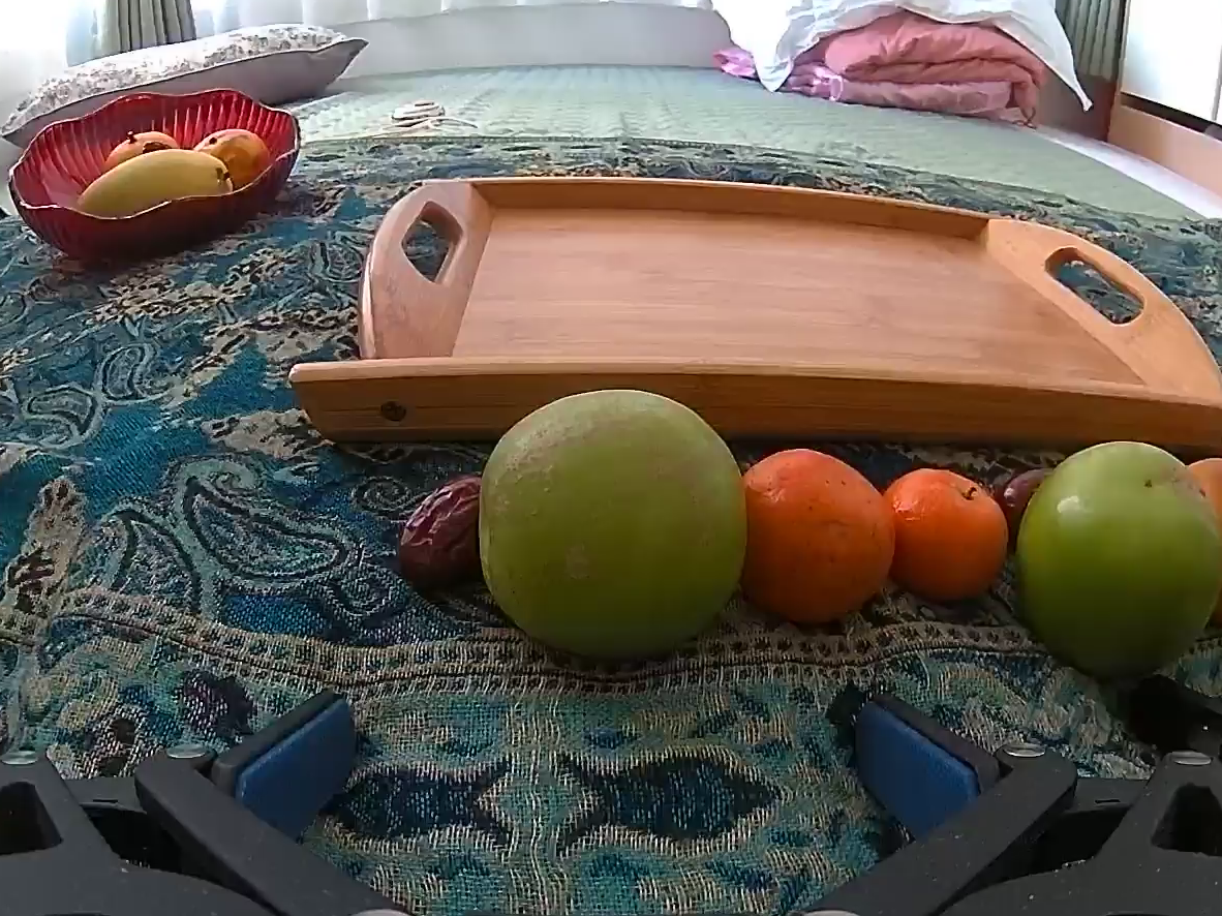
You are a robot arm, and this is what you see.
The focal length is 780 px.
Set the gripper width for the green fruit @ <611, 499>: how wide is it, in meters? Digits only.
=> 0.052
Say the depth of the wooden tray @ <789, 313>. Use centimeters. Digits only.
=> 30.4
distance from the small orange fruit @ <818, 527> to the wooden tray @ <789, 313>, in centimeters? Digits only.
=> 16.8
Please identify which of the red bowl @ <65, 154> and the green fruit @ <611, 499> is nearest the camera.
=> green fruit
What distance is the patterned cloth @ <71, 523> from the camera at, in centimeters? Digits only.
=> 18.8
